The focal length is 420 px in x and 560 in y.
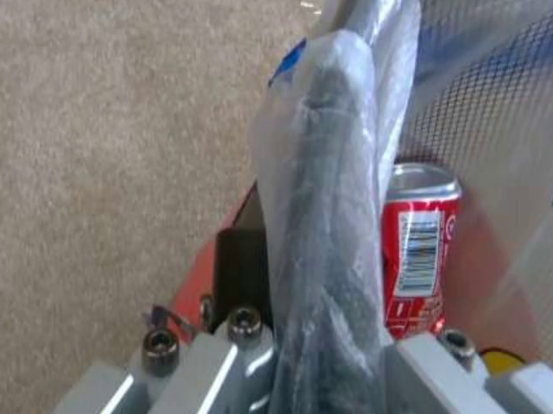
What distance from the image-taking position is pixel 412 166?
0.684ft

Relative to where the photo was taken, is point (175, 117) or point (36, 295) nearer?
point (36, 295)

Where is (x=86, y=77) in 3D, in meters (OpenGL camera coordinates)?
(-0.196, 0.101, -0.420)

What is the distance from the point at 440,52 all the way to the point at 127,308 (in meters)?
0.272

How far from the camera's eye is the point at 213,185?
41.7 cm

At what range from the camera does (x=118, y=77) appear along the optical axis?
0.433 meters

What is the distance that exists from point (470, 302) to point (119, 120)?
33.3 centimetres

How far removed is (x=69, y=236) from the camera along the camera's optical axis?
1.148ft

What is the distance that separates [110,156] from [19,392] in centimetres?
17.5

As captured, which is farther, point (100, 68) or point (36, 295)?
point (100, 68)

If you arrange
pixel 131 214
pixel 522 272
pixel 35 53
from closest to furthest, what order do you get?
pixel 522 272 < pixel 131 214 < pixel 35 53

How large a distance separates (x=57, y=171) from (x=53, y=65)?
98 millimetres

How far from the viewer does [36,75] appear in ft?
1.323

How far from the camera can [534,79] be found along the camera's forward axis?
0.615 feet

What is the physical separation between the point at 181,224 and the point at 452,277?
0.790 ft

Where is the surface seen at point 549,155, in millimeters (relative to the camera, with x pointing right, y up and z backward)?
(121, 17, -198)

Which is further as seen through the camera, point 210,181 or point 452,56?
point 210,181

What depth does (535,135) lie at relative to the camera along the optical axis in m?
0.198

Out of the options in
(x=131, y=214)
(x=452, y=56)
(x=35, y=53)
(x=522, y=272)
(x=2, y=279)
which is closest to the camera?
(x=452, y=56)

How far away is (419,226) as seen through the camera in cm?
19.3

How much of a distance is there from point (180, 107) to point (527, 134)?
329 millimetres

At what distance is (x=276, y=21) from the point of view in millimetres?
544

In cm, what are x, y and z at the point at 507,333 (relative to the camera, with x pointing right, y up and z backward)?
(12.1, -5.0, -23.1)
